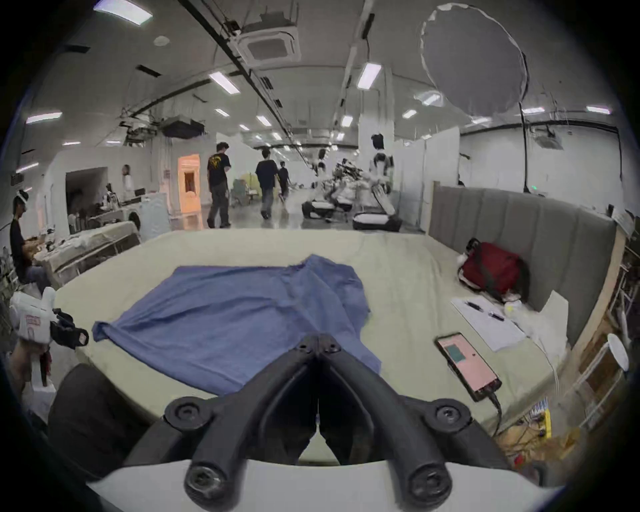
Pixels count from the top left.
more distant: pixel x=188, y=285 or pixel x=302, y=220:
pixel x=302, y=220
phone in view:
true
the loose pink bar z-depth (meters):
not in frame
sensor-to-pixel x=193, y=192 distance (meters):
6.16
